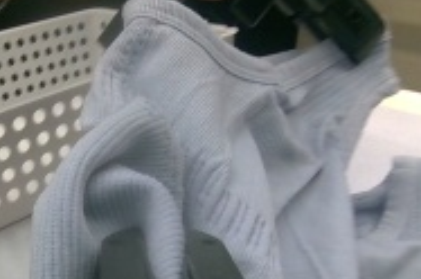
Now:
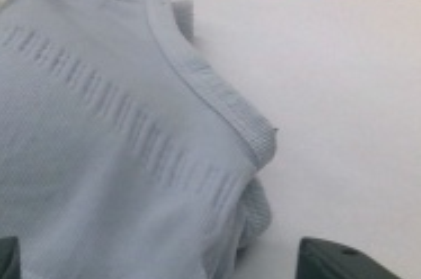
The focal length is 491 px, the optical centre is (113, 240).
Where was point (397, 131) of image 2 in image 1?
out of view
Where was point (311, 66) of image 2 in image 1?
out of view
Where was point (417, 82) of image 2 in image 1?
out of view
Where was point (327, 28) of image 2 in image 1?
out of view
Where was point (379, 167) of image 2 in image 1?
out of view
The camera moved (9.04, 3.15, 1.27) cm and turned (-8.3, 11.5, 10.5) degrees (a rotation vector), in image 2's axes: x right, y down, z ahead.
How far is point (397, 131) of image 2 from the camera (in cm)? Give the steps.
In image 1: out of view, so can't triangulate
Depth: about 23.1 cm
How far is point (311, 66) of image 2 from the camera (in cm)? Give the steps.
In image 1: out of view, so can't triangulate
Depth: about 27.9 cm
